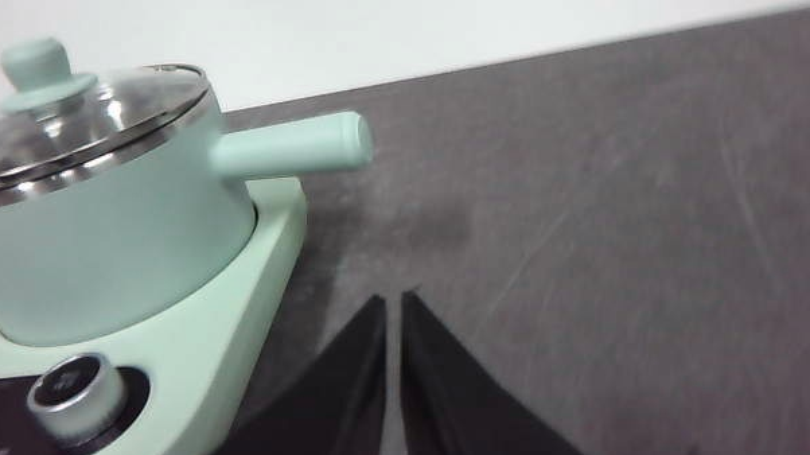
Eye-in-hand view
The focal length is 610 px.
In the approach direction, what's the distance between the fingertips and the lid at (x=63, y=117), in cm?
about 18.6 cm
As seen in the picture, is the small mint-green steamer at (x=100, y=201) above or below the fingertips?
above
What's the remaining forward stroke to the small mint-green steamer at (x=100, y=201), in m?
about 0.151 m
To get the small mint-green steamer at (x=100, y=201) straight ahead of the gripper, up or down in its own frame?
down
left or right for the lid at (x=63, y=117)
left
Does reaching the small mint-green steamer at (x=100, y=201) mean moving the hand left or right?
left
